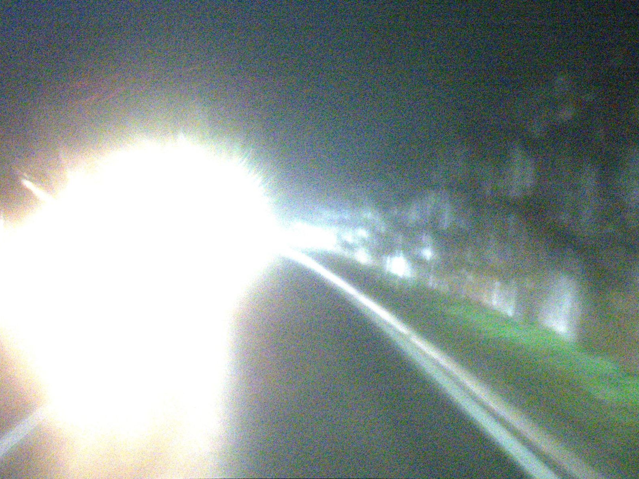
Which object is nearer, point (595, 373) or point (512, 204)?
point (595, 373)

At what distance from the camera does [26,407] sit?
1061 centimetres

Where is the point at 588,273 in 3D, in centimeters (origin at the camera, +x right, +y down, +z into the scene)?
(274, 35, 1398)

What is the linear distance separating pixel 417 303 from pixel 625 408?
12.2 meters

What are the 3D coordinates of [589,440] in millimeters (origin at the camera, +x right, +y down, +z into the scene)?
(1718, 1271, 8745)

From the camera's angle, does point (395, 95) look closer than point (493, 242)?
No

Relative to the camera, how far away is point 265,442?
9.41 meters

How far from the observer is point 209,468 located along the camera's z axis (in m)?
8.41

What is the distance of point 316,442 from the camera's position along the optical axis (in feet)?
30.5

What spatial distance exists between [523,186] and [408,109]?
46.6 m

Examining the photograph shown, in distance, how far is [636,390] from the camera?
1031cm

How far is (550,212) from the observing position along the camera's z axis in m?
16.8

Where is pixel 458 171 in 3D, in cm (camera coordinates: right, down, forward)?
(260, -126, 2569)

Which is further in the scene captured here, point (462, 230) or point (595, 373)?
point (462, 230)

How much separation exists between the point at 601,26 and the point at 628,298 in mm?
19437

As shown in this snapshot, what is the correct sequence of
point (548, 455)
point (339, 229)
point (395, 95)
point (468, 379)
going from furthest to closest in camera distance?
point (395, 95) > point (339, 229) > point (468, 379) > point (548, 455)

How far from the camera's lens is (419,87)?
59.8 m

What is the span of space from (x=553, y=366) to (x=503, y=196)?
24.7ft

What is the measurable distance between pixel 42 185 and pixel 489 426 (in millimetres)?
33588

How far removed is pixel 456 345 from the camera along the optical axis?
15.3 m

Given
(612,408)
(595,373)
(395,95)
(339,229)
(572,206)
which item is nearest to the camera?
(612,408)

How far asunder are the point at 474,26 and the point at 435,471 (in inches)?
1605

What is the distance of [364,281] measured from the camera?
30.4 m
